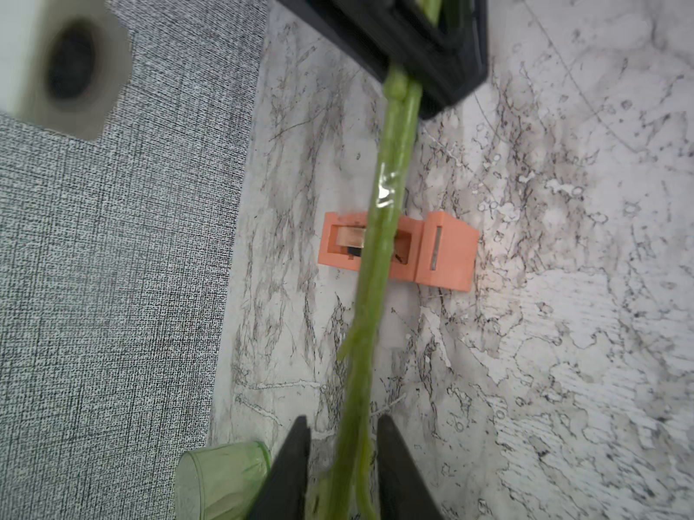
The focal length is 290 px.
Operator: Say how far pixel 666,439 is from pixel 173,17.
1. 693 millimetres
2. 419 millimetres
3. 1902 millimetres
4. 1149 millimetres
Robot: 1. 693 millimetres
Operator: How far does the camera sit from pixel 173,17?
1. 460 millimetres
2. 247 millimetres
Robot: 1. 460 millimetres
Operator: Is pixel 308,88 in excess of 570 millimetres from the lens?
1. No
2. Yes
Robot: 1. No
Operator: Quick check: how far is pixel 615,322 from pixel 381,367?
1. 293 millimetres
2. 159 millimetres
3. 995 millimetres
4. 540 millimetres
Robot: 2. 159 millimetres
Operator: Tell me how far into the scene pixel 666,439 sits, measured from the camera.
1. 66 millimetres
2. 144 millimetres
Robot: 2. 144 millimetres
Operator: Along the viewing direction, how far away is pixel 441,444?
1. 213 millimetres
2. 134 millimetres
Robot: 1. 213 millimetres
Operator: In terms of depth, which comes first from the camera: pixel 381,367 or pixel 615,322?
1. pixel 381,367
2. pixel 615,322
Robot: 2. pixel 615,322
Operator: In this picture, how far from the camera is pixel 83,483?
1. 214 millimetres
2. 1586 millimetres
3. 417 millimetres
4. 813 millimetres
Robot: 3. 417 millimetres
